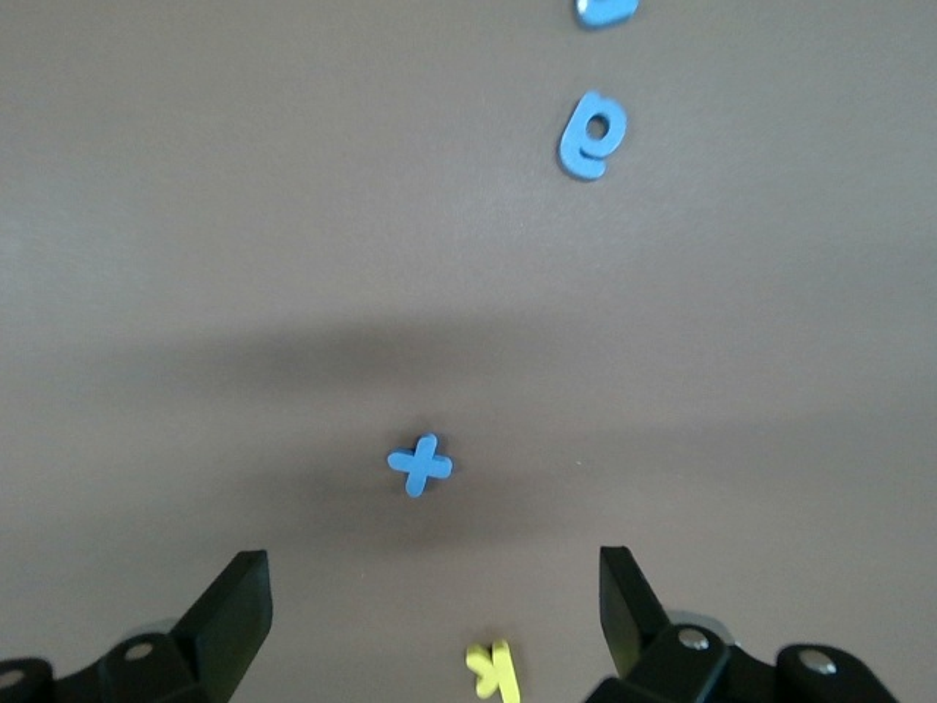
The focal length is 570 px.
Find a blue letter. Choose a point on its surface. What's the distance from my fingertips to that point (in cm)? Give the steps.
Where the fingertips would meet: at (434, 560), depth ≈ 16.4 cm
Blue letter: at (583, 153), depth ≈ 24.8 cm
Forward = object depth - fingertip depth = 24.8 - 16.4 = 8.4 cm
Right of the fingertips ≈ 6.0 cm
Down from the fingertips ≈ -14.8 cm
Distance = √(forward² + right² + down²) = √(8.4² + 6.0² + (-14.8)²) = 18.0 cm
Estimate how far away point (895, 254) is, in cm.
25.6
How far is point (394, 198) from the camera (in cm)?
25.5
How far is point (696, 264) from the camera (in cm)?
25.8
